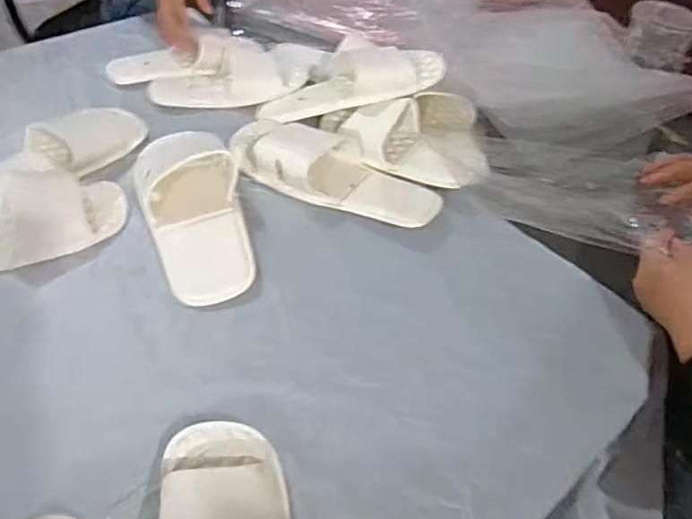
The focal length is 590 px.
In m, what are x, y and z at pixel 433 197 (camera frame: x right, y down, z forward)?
(0.111, -0.080, 0.745)

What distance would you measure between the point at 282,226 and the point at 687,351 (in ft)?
1.44

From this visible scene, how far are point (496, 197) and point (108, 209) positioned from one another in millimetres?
469

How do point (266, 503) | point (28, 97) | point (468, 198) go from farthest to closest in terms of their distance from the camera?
point (28, 97)
point (468, 198)
point (266, 503)

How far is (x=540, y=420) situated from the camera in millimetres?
540

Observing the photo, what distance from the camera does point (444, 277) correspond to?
648mm

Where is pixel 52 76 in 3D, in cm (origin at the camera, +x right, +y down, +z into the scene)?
(-44.3, -27.7, 87.0)

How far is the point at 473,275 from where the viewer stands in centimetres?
64.8

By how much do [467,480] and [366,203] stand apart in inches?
13.48

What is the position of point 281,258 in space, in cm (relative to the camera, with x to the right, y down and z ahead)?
(-7.2, -0.2, 65.8)

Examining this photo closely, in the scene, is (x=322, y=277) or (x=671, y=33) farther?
(x=671, y=33)

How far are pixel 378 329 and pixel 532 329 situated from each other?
15.6 cm

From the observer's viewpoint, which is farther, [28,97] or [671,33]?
[671,33]

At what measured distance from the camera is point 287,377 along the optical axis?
0.57 metres

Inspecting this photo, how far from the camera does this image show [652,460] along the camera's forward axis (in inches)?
26.25

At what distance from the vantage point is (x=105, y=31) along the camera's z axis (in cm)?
97.7

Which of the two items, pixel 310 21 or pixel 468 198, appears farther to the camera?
pixel 310 21

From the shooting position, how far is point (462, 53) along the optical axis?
3.093 feet

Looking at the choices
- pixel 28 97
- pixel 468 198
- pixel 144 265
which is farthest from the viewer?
pixel 28 97

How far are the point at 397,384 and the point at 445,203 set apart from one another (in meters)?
0.26

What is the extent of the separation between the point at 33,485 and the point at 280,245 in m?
0.33

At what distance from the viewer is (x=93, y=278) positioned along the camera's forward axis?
2.053 feet

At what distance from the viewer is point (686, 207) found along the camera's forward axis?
2.314ft
